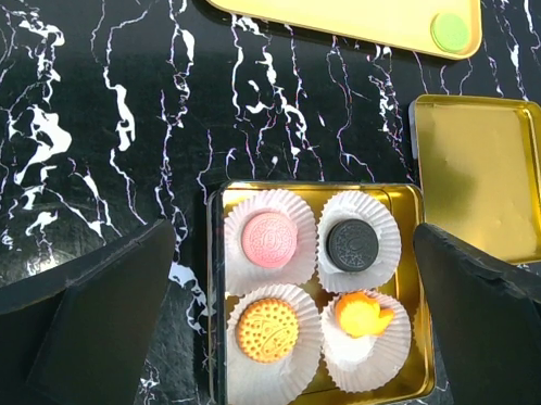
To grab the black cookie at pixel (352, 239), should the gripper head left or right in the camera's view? right
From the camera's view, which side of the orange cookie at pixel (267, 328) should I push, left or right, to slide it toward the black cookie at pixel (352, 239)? left
